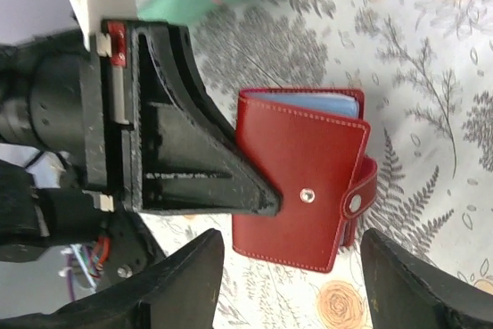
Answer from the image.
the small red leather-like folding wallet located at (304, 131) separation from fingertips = 84mm.
